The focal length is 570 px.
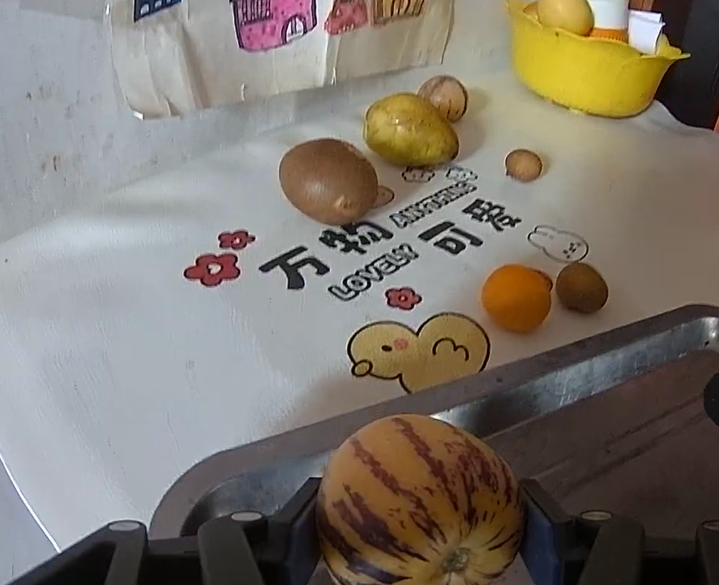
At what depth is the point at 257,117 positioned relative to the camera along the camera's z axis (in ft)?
1.450

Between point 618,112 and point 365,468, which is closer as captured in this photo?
point 365,468

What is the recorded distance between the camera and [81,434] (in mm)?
216

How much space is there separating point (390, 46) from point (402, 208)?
22.3cm

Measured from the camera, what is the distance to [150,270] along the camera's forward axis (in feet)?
1.001

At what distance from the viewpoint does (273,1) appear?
39.1 cm

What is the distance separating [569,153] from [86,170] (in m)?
0.400

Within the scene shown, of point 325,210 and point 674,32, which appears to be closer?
point 325,210

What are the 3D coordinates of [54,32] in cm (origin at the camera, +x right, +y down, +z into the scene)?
(-19.4, -16.7, 28.8)

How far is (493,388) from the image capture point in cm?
21.2

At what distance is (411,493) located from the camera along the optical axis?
0.110m

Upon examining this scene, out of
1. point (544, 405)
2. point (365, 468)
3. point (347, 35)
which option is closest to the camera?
point (365, 468)

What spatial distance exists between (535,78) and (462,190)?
259mm

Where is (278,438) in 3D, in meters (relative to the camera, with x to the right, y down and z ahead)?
(-0.029, 0.050, 0.188)

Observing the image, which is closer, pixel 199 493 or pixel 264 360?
pixel 199 493

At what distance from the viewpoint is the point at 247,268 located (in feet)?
1.017

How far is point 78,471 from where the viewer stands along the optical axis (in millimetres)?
202

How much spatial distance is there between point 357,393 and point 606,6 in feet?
1.655

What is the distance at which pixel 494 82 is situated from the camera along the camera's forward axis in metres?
0.618

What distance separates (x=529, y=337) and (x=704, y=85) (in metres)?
0.759

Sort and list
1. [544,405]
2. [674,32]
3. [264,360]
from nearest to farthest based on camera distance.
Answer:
[544,405] → [264,360] → [674,32]

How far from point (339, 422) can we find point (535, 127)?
16.68 inches

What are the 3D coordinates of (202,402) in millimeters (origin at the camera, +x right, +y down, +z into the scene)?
(-69, 46, 235)
